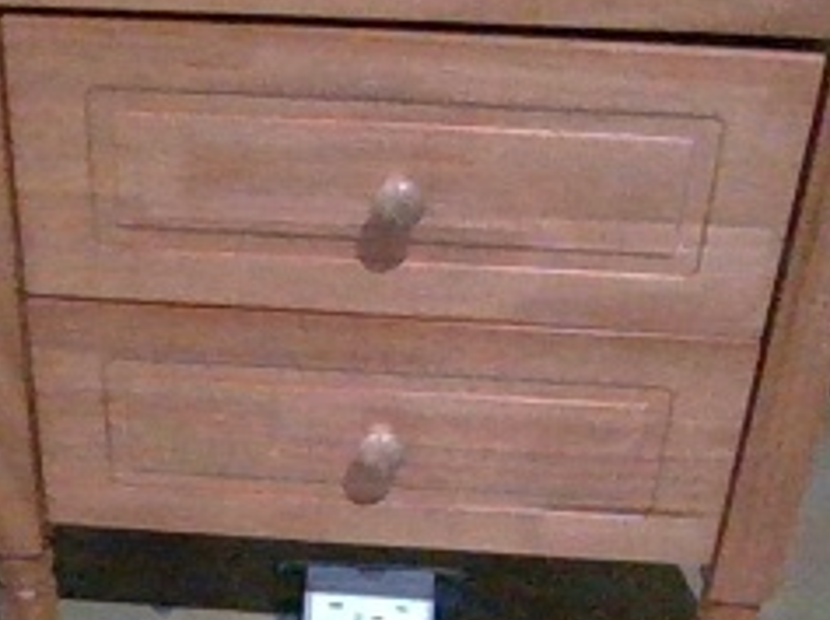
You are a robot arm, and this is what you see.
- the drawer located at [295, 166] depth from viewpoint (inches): 25.3
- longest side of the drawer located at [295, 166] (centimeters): 35.6
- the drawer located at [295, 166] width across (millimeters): 134
